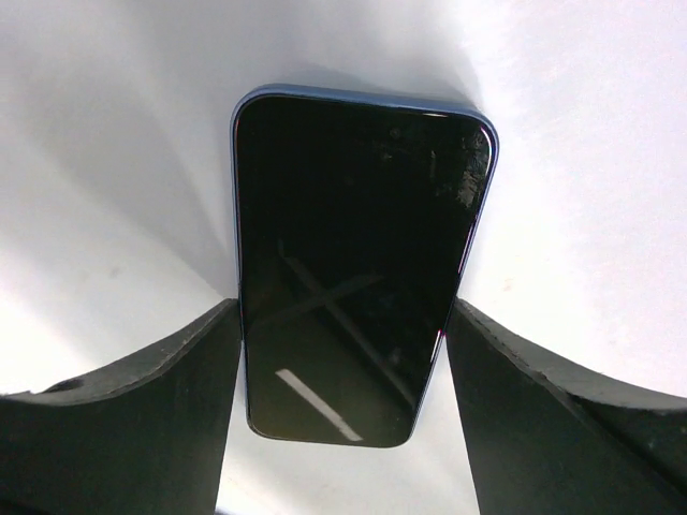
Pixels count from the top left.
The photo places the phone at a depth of 11.6 centimeters.
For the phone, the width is 6.9 centimeters.
